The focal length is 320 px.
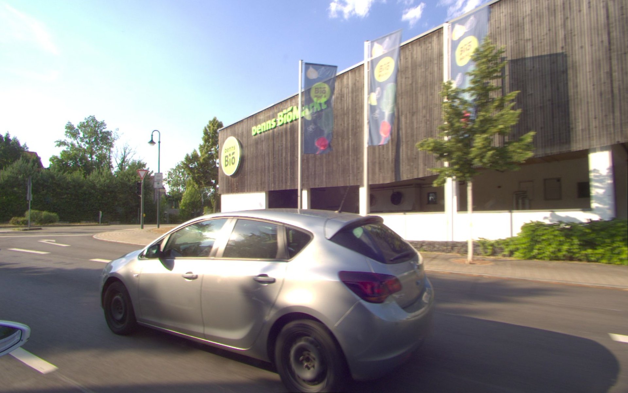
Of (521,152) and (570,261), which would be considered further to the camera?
(570,261)

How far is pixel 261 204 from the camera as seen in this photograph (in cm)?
2336

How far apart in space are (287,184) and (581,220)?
48.9ft

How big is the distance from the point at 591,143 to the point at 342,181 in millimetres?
10250

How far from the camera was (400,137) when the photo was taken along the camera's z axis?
48.0 ft

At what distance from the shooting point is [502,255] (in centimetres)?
959

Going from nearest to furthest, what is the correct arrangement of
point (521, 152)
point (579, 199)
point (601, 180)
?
point (521, 152)
point (601, 180)
point (579, 199)

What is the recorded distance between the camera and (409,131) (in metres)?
14.3

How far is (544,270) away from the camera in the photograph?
7.69 meters

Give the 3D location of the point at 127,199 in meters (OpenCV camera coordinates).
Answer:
(-23.84, -0.38, 40.98)

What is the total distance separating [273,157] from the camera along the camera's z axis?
2210 centimetres

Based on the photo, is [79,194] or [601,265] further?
[79,194]

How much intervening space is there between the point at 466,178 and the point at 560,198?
9.91m

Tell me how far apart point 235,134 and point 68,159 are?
5142 cm

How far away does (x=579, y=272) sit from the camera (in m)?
7.40

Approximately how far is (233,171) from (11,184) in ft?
96.9

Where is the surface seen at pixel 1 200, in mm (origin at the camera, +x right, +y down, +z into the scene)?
(-34625, -248, 35555)

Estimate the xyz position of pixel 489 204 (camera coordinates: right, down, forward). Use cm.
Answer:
(966, 8, 1769)

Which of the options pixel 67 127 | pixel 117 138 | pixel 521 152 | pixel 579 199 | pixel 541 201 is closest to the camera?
pixel 521 152

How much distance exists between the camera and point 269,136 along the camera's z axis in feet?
74.1

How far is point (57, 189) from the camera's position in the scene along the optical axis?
37462mm

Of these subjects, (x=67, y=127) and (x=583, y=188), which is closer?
(x=583, y=188)

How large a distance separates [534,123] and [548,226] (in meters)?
3.74
